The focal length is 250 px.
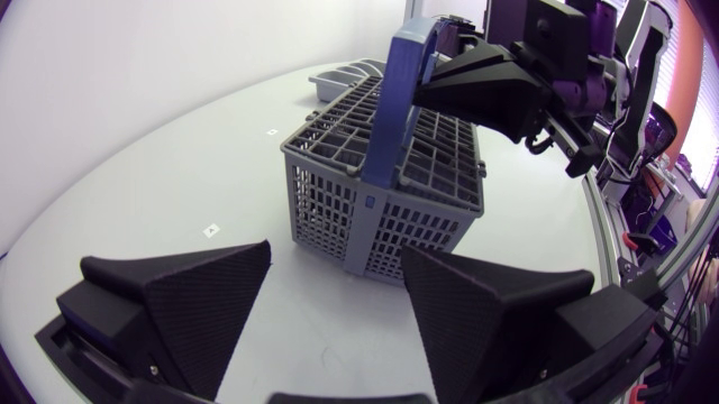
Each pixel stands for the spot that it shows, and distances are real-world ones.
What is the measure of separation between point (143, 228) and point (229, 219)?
0.432ft

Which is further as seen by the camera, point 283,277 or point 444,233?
point 283,277

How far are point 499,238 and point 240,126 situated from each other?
0.479m

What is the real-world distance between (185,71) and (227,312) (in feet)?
2.017

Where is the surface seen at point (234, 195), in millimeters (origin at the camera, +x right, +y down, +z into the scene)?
(-152, 17, 313)

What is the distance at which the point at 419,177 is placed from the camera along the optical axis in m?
0.174

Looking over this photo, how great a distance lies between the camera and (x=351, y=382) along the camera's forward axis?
159 mm

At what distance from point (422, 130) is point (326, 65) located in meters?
0.731

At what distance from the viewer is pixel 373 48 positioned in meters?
1.127

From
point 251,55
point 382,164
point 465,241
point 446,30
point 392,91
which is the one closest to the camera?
point 392,91

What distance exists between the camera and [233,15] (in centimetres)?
50.0

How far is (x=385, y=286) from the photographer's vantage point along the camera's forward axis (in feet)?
0.759

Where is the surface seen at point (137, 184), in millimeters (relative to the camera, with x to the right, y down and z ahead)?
(-346, 2, 311)

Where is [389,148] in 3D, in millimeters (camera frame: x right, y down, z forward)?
(23, -20, 146)

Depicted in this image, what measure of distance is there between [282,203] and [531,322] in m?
0.300

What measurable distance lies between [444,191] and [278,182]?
0.239 metres

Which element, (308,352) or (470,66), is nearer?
(470,66)

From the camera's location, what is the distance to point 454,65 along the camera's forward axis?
0.142 m

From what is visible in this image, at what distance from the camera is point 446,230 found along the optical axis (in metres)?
0.165

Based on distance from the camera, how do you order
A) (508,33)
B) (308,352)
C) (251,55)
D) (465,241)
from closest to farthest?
(308,352) < (465,241) < (251,55) < (508,33)

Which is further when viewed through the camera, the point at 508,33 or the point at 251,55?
the point at 508,33

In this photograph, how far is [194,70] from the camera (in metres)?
0.491

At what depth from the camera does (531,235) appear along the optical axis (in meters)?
0.287
